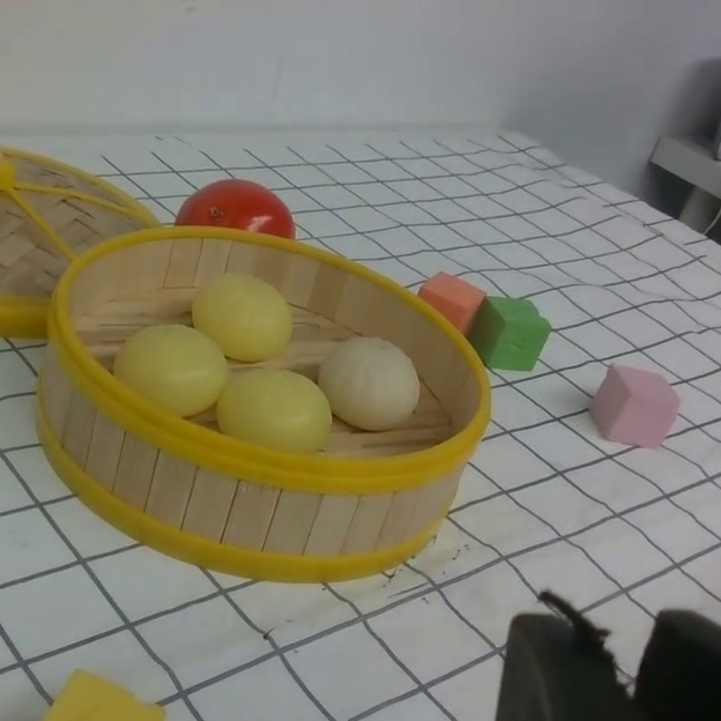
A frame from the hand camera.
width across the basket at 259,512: 8 inches
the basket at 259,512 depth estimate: 17 inches
